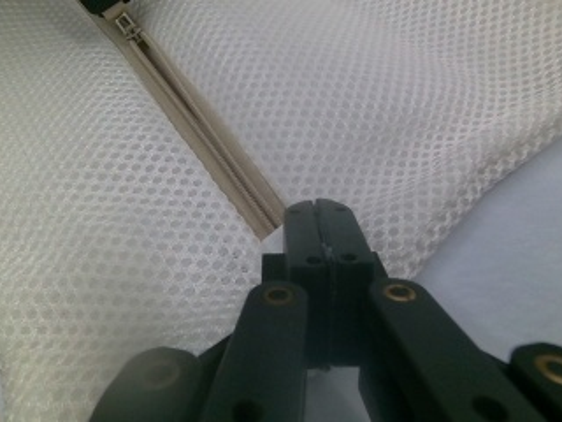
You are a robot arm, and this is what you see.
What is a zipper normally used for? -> A zipper is used to open and close an item such as a bag or garment.
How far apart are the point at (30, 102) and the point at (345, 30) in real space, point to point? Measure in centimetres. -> roughly 12.7 cm
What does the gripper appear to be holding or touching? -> The end of the beige zipper strip
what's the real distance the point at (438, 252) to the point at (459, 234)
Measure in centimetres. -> About 1.0 cm apart.
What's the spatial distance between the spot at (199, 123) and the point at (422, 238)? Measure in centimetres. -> I'd say 8.0 cm.
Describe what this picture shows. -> A dark robotic gripper with its jaws together is at the end of a beige zipper on white mesh fabric, with a plain pale surface at the right.
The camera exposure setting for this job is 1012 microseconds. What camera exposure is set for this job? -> The camera exposure is set to 1012 microseconds.
